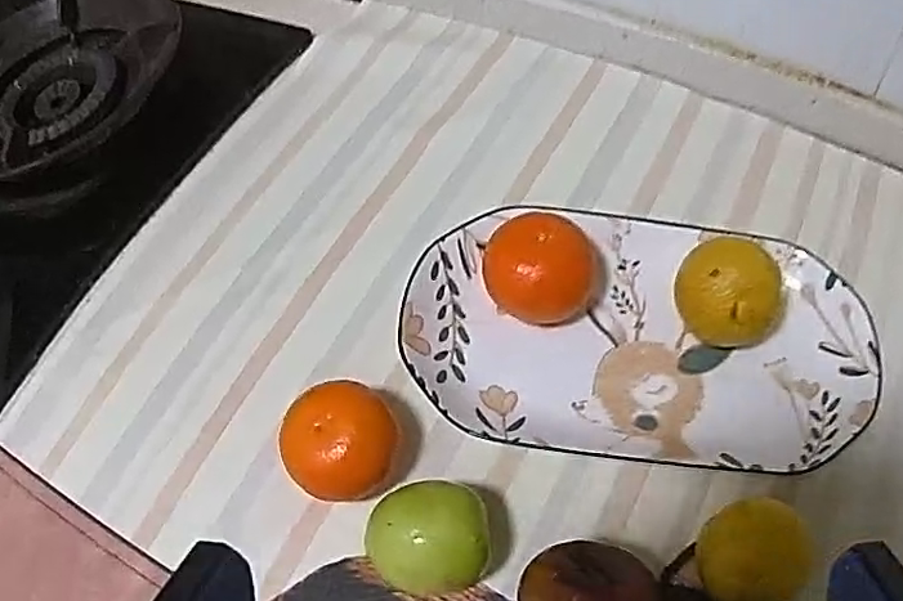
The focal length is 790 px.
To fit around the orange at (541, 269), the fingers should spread 6.5 centimeters.
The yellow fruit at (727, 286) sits 41.9 centimeters from the camera.
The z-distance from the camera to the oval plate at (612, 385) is 44.8 centimeters.
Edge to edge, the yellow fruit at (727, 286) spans 6.1 centimeters.
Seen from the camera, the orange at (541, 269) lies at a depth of 43.3 centimeters.
